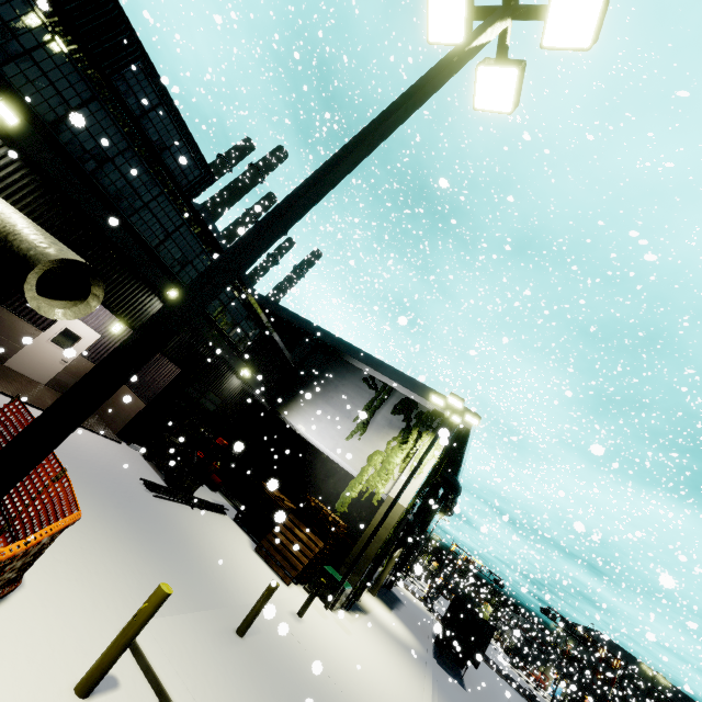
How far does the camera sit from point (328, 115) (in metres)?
6.52

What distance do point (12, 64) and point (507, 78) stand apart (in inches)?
407

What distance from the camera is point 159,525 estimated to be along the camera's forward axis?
9.68 metres

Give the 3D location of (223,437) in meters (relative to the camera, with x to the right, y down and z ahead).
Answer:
(-6.84, 4.61, 18.78)

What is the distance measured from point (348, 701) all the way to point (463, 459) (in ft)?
51.4

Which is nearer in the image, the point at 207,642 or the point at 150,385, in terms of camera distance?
the point at 207,642

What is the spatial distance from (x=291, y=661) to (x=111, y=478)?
6822 mm

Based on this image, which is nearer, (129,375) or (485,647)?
(129,375)

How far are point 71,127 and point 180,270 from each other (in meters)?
4.88

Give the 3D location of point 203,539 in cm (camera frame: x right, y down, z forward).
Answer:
(-468, 597, 1113)

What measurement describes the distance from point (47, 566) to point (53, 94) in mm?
10228

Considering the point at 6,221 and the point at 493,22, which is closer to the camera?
the point at 493,22

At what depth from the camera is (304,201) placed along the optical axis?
3.38 m

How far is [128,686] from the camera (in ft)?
15.5

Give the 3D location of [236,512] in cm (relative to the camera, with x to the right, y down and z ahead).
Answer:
(-557, 786, 1705)

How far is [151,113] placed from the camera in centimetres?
1262

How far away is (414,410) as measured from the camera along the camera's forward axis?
19.3 m

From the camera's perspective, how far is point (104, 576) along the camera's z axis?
627 centimetres

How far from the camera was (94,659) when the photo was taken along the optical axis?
185 inches

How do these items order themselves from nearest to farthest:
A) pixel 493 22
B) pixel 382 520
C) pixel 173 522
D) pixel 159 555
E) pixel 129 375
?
pixel 129 375, pixel 493 22, pixel 159 555, pixel 173 522, pixel 382 520

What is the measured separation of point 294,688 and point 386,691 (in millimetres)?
5269

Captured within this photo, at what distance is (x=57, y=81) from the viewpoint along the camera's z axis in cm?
837

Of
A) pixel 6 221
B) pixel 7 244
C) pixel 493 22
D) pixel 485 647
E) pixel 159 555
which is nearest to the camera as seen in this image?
pixel 493 22
